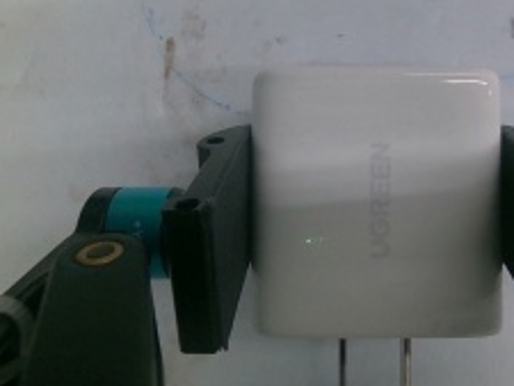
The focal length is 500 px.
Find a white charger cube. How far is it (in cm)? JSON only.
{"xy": [378, 138], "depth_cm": 9.2}
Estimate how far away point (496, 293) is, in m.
0.093
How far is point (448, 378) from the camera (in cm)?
11.6
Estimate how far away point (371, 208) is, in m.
0.092
